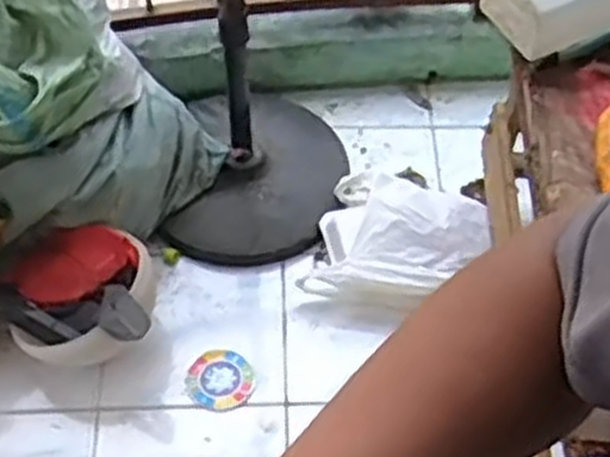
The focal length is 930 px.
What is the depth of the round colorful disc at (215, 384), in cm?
151.4
